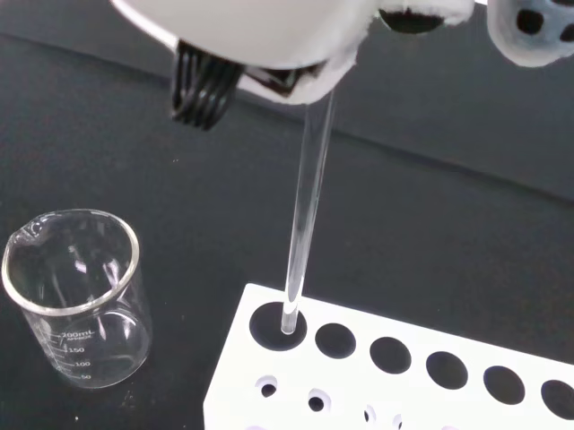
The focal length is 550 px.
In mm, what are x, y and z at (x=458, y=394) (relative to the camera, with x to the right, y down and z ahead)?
(83, 88, 272)

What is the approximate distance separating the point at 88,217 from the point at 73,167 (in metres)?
0.173

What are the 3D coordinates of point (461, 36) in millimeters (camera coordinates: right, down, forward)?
(207, -217, 667)

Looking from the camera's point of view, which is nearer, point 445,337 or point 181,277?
point 445,337

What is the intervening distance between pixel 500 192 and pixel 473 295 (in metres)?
0.122

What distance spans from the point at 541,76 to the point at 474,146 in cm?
16.5

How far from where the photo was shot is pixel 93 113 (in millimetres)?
517

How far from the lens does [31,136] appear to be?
0.490 metres

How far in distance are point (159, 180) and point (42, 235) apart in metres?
0.162

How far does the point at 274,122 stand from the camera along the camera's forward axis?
531 millimetres

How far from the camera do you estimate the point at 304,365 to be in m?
0.274

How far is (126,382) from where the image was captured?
35.0 centimetres

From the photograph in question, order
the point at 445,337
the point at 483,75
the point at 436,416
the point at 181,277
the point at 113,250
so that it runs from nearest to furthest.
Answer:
1. the point at 436,416
2. the point at 445,337
3. the point at 113,250
4. the point at 181,277
5. the point at 483,75

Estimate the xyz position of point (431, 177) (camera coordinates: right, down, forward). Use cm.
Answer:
(12.9, -3.5, 49.9)

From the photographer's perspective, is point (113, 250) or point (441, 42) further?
point (441, 42)

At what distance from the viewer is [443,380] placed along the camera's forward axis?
292 millimetres

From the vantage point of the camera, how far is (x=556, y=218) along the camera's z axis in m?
0.478

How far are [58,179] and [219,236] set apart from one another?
0.478 ft

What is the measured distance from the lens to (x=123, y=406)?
1.115 ft

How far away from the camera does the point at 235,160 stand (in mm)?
492

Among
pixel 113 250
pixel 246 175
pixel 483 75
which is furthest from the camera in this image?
pixel 483 75

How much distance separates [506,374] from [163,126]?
363mm

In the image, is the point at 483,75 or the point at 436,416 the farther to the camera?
the point at 483,75
